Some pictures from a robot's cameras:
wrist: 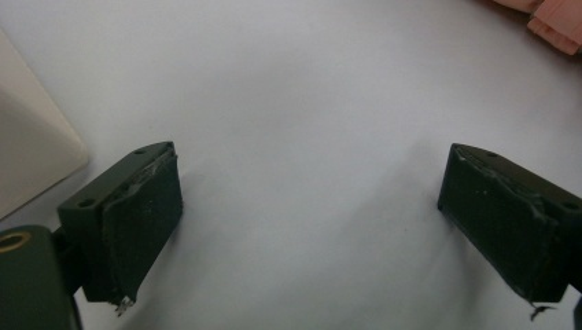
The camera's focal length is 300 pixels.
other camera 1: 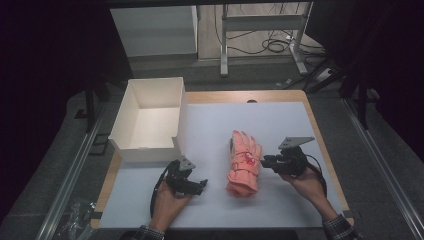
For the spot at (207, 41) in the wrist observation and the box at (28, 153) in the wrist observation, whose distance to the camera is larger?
The spot at (207, 41) in the wrist observation
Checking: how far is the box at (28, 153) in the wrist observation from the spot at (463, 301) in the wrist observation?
133 mm
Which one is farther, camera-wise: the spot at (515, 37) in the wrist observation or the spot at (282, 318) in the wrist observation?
The spot at (515, 37) in the wrist observation
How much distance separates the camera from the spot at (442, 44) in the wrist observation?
132 mm
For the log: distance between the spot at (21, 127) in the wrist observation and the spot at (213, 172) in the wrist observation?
52 mm
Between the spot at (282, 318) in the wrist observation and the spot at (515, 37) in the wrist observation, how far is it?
155 mm
